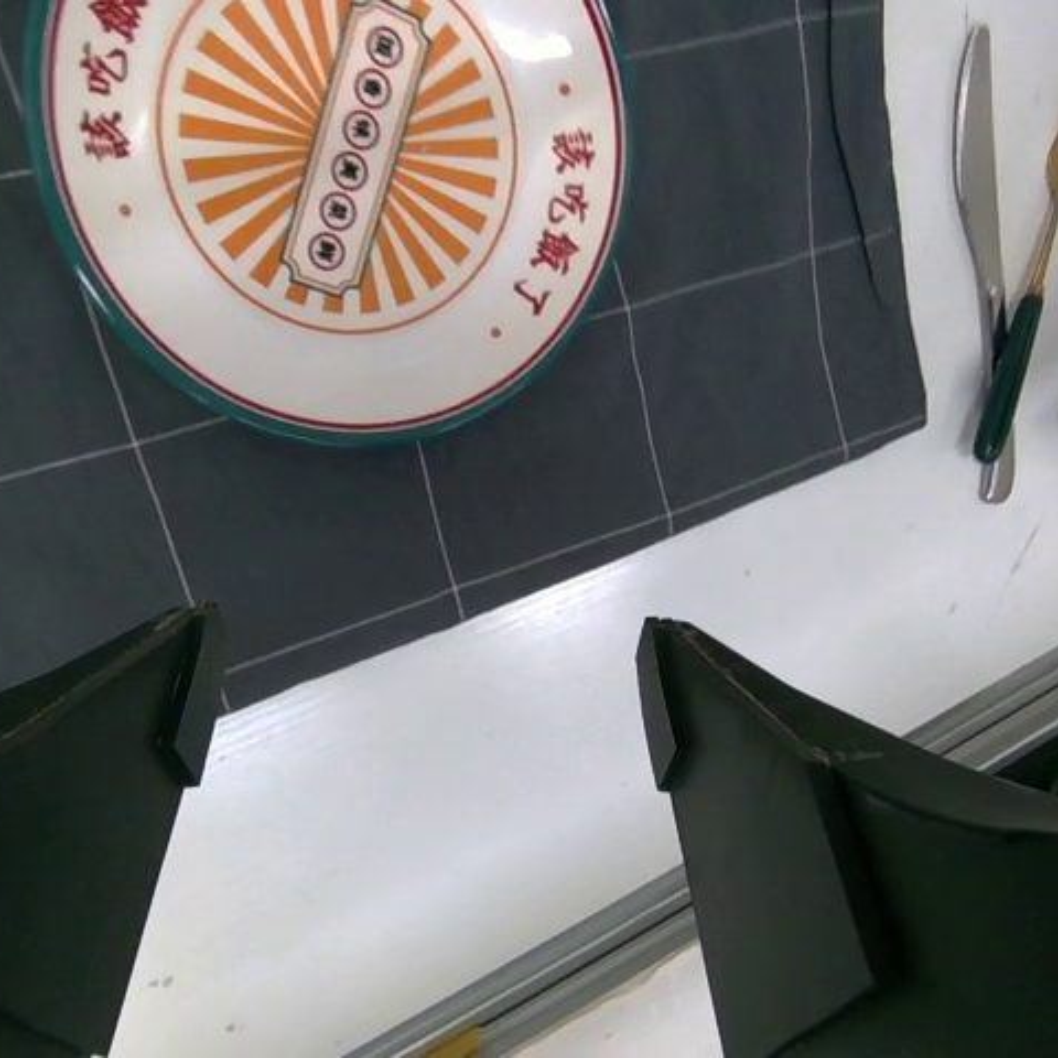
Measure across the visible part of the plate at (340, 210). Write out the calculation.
Actual size ≈ 18.9 cm
Edge pixels: (54, 221), (616, 221)
Apparent size = 616 − 54 = 562 px
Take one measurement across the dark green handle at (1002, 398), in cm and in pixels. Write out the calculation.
Actual size ≈ 8.2 cm
Edge pixels: (984, 462), (1032, 295)
Apparent size = √((1032 − 984)² + (462 − 295)²) = 174 px
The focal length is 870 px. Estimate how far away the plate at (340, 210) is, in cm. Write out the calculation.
Depth = focal length × actual size / apparent size = 870 × 18.9 / 562 = 29.3 cm
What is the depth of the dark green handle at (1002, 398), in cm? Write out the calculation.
Depth = focal length × actual size / apparent size = 870 × 8.2 / 174 = 41.0 cm
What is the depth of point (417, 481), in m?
0.33
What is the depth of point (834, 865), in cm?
7.7
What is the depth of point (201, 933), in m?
0.35
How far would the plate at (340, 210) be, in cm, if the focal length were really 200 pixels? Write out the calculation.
Depth = focal length × actual size / apparent size = 200 × 18.9 / 562 = 6.7 cm
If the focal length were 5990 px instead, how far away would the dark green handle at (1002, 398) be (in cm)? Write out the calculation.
Depth = focal length × actual size / apparent size = 5990 × 8.2 / 174 = 282.3 cm
